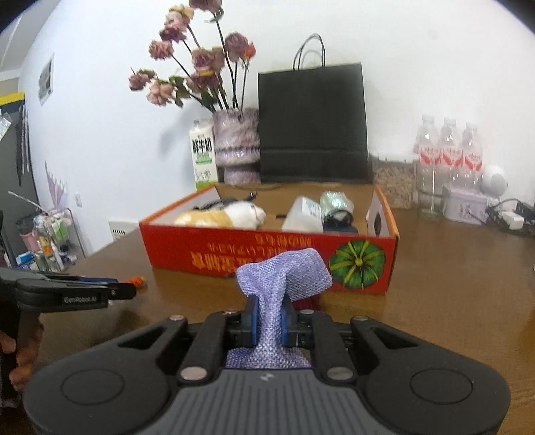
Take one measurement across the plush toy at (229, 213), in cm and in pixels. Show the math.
Actual size: about 12.6 cm
Edges: (184, 212), (265, 215)
Size in the image = sqrt((265 - 184)^2 + (215 - 212)^2) = 81 px
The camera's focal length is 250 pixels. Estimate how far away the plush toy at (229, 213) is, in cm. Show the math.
Distance from the camera = focal length * actual size / size in the image = 250 * 12.6 / 81 = 38.9 cm
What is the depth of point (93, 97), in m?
0.874
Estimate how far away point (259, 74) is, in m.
0.503
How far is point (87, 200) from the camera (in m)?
1.213
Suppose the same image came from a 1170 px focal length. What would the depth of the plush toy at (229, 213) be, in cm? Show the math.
Distance from the camera = focal length * actual size / size in the image = 1170 * 12.6 / 81 = 182.0 cm
